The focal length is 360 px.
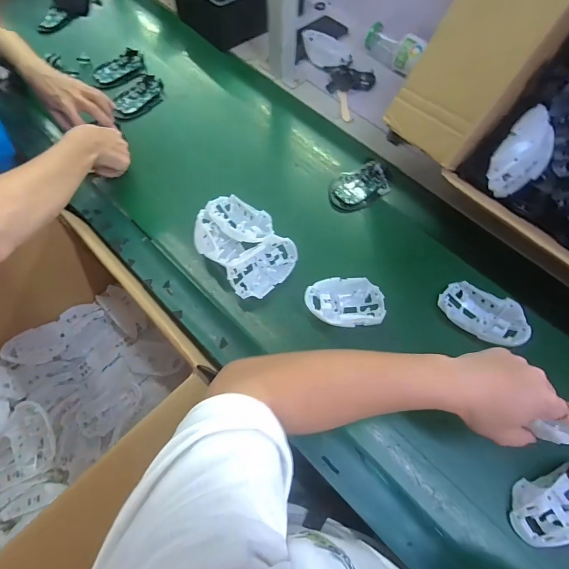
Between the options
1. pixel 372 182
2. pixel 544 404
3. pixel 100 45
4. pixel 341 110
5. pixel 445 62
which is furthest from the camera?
pixel 100 45

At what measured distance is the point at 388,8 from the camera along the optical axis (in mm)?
760

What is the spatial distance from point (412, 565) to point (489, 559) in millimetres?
90

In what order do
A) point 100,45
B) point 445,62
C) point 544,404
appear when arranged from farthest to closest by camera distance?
point 100,45 → point 445,62 → point 544,404

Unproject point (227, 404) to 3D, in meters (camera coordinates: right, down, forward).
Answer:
(-0.048, 0.099, 0.295)

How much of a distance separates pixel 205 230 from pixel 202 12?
1.827ft

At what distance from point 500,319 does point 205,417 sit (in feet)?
1.399

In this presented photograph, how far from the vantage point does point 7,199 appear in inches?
16.31

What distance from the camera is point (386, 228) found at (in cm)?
59.2

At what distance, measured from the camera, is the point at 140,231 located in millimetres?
591

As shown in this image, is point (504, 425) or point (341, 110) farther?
point (341, 110)

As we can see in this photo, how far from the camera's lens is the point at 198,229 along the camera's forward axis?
1.795 ft

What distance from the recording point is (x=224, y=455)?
0.811 feet

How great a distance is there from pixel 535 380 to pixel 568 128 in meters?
0.353

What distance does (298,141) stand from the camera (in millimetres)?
708

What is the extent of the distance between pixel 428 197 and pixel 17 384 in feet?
2.574

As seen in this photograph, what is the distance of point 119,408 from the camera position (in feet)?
2.090

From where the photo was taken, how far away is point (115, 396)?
2.116 ft

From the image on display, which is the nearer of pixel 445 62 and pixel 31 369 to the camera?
pixel 445 62

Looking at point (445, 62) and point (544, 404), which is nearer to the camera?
point (544, 404)

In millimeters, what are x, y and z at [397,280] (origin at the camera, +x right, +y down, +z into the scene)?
(170, -5, 554)

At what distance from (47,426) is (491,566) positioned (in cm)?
65.0

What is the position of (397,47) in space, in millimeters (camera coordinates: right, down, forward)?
(218, -458, 730)
